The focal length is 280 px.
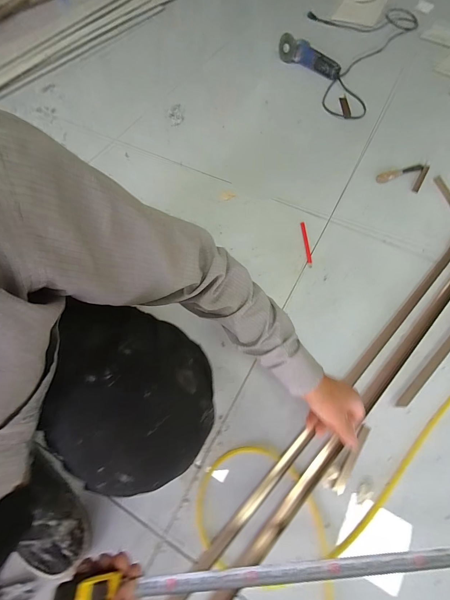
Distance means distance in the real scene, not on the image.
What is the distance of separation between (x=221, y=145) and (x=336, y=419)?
37.81 inches

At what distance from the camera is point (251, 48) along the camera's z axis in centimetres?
113.3

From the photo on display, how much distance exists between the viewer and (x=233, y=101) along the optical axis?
104.6 cm

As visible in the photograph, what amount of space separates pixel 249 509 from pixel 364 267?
1.905 feet

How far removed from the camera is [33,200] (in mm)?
176

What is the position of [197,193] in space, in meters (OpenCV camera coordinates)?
(-0.073, -0.329, 0.851)

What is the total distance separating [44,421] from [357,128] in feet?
3.58

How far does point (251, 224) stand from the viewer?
31.04 inches

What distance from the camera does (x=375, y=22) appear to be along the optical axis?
114.7 centimetres

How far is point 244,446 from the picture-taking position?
1.862 feet

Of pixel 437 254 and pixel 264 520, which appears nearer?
pixel 264 520

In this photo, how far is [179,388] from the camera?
24.7cm

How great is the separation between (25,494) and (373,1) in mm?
2182

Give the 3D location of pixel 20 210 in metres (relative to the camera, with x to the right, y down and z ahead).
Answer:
(-0.113, -0.052, 0.171)

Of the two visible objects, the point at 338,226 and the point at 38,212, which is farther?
the point at 338,226

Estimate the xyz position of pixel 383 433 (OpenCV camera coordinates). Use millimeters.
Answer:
(322, 263, 541)

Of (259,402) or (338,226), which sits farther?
(338,226)

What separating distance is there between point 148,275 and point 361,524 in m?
0.56

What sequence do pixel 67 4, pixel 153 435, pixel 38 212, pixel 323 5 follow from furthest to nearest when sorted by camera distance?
pixel 67 4 > pixel 323 5 > pixel 153 435 > pixel 38 212

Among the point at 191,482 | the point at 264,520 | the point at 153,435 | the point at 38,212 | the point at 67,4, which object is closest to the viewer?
the point at 38,212

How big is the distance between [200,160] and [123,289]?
34.68 inches

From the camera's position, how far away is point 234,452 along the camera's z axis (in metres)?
0.57

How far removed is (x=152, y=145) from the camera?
97.2 cm
